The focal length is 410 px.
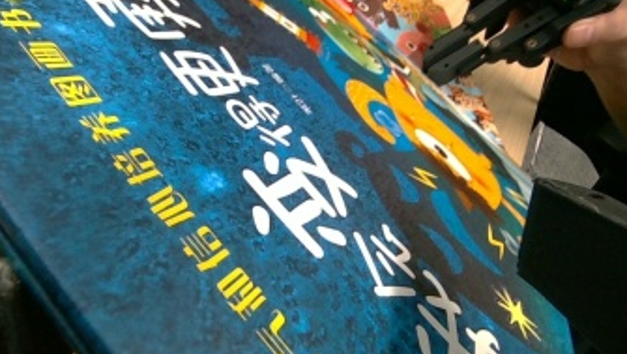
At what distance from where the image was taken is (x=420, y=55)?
0.328 metres

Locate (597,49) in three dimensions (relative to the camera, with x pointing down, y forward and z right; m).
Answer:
(-0.099, 0.326, 0.220)

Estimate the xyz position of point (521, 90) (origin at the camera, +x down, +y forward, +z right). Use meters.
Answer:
(-0.094, 0.453, 0.225)

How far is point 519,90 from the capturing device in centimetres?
45.1

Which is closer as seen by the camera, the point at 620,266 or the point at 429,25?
the point at 620,266

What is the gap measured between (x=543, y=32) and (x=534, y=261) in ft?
0.810

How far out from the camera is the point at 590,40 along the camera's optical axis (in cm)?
27.7

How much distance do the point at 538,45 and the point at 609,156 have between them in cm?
27.7

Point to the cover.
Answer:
[216, 171]

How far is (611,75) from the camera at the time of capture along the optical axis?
1.171ft

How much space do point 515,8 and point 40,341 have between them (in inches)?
13.87

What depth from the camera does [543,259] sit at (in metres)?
0.088

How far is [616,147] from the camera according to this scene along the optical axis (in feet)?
1.532

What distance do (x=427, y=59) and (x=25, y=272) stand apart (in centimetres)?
29.1

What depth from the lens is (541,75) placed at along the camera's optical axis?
0.496m

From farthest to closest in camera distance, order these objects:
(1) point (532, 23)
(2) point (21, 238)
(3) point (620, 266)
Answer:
(1) point (532, 23)
(3) point (620, 266)
(2) point (21, 238)

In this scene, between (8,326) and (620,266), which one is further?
(620,266)

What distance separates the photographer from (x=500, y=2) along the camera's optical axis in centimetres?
29.5
